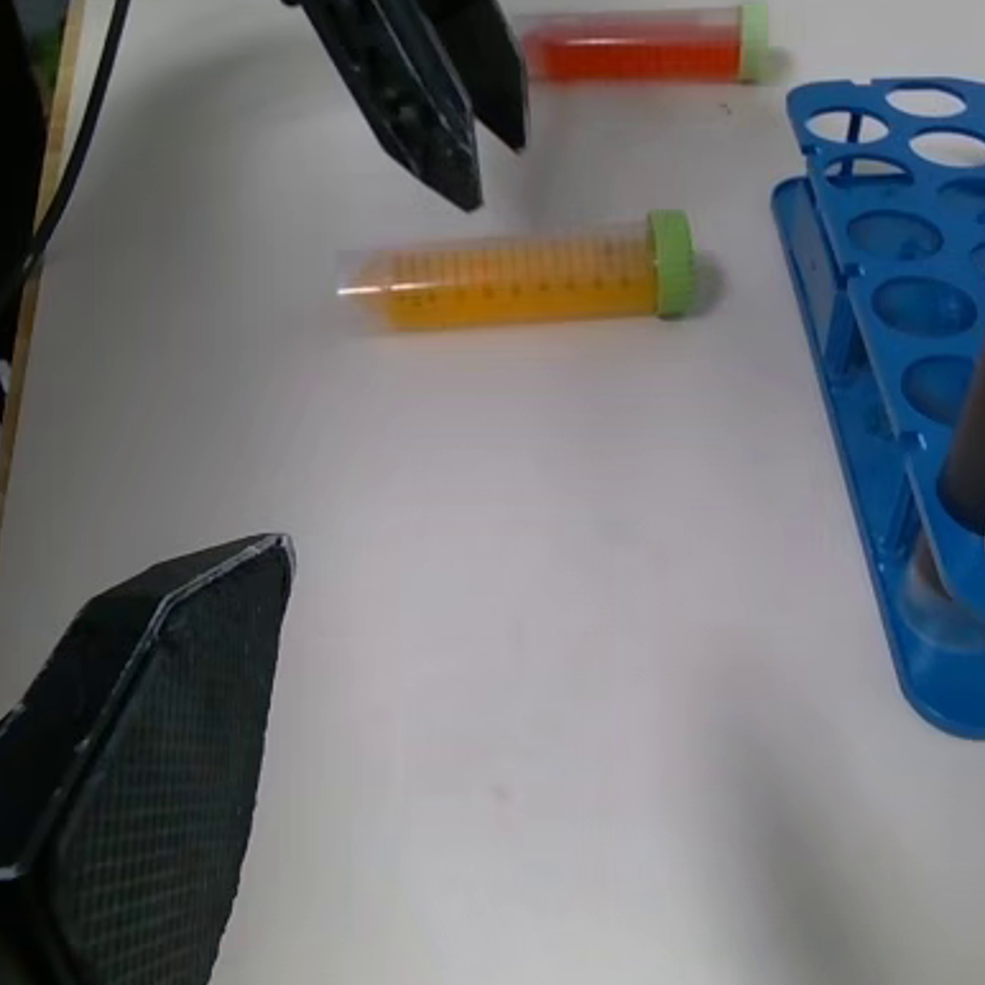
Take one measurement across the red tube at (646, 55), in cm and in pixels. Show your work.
Real size: about 3.0 cm
Opposite edges: (646, 14), (646, 82)
Size in pixels = 82 - 14 = 68 px
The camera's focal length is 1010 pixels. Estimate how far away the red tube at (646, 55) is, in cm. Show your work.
Distance from the camera = focal length * real size / size in pixels = 1010 * 3.0 / 68 = 44.6 cm
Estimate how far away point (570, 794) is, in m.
0.224
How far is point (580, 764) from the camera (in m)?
0.229
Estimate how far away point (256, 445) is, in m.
0.308
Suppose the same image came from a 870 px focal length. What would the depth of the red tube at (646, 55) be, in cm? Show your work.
Distance from the camera = focal length * real size / size in pixels = 870 * 3.0 / 68 = 38.4 cm
